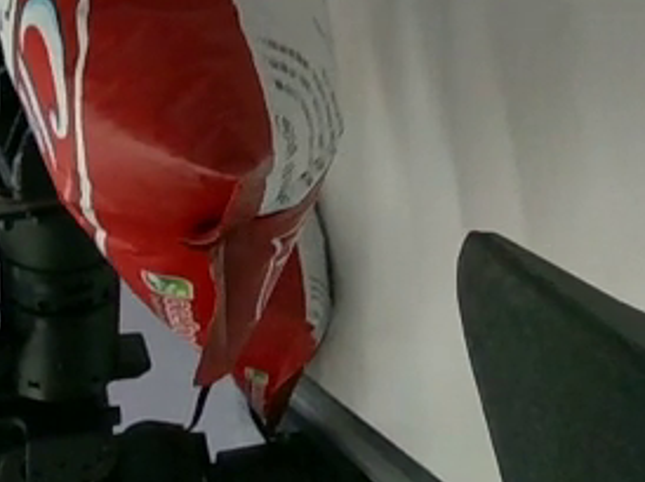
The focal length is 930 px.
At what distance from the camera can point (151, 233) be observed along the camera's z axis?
22.5 cm

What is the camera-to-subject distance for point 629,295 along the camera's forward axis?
10.63 inches

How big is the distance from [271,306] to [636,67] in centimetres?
29.8

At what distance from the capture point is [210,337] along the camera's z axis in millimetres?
271

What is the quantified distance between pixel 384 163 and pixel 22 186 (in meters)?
0.172

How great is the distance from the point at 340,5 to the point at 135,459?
0.306 meters

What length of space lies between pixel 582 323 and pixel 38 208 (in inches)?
11.12

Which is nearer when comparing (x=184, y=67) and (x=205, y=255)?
(x=184, y=67)

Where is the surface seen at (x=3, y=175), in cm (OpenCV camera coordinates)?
(-12.8, -2.6, 36.0)

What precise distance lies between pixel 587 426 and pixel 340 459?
47.8cm

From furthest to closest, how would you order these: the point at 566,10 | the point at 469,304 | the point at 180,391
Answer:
the point at 180,391 → the point at 566,10 → the point at 469,304

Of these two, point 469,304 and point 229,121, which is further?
point 229,121

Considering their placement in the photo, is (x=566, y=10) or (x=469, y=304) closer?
(x=469, y=304)

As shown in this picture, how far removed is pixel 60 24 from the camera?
21.5 centimetres

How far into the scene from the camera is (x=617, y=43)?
0.829ft

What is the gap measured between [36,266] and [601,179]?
9.19 inches

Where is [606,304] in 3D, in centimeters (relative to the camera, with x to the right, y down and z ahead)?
(3.3, 0.7, 11.4)

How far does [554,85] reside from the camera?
0.286 metres

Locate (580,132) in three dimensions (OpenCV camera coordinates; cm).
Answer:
(7.5, -3.2, 27.8)

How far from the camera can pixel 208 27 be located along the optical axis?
20.6 cm

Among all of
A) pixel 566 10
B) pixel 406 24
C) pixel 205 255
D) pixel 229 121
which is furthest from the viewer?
pixel 406 24

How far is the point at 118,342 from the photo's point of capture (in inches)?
17.39

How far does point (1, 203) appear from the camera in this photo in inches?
13.74
